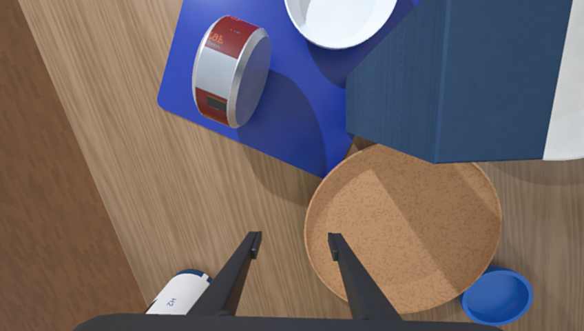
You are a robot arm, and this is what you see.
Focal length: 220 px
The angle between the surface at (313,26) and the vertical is 89°.
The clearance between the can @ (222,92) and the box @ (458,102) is 7.5cm.
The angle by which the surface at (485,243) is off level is 38°.
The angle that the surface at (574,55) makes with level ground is 0°.
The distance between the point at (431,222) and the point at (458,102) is 22.7cm.
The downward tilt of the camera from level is 77°.
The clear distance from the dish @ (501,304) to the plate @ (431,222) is 0.9cm.
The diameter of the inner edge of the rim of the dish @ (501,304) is 6.7cm.
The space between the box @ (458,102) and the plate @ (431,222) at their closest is 1.2cm.
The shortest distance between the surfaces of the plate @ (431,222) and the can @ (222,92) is 9.8cm.
